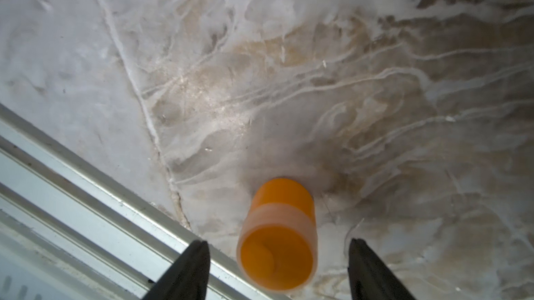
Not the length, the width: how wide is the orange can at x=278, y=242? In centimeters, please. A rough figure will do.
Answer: approx. 3 centimeters
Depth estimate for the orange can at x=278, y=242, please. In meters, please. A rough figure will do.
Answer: approx. 0.09 meters
